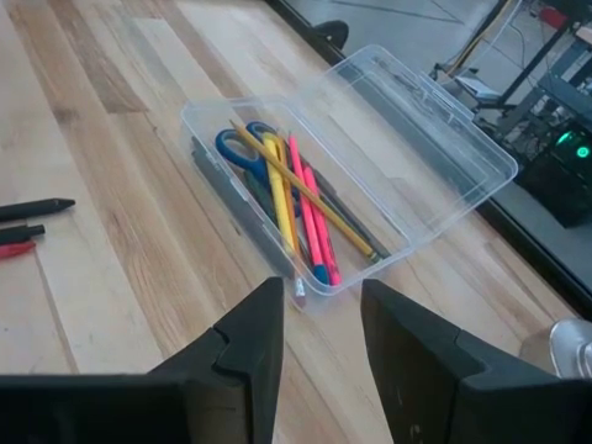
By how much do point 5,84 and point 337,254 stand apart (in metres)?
0.320

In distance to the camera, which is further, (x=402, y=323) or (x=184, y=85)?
(x=184, y=85)

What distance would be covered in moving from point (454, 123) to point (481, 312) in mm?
184

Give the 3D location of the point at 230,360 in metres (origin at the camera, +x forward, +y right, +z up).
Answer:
(0.062, -0.010, -0.022)

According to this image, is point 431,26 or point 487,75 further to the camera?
point 431,26

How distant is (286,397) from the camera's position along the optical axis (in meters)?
0.247

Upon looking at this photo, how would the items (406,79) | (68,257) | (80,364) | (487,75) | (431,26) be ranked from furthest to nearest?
(431,26) → (487,75) → (406,79) → (68,257) → (80,364)

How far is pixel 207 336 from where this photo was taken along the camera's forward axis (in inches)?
2.80

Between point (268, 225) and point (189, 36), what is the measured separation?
34.1 centimetres

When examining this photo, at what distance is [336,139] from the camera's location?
47.7 centimetres

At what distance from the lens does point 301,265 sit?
0.306m

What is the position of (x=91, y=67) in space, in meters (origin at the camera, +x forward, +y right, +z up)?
(0.395, -0.205, 0.155)

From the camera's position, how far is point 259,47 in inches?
22.39

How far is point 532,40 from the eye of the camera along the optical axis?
278.1 centimetres

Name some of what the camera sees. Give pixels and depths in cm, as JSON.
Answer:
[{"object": "yellow pencil", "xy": [279, 196], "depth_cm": 34.4}]

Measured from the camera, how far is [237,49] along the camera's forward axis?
1.760 ft

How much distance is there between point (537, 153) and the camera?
258.7 centimetres

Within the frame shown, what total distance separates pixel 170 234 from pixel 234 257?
0.051 metres
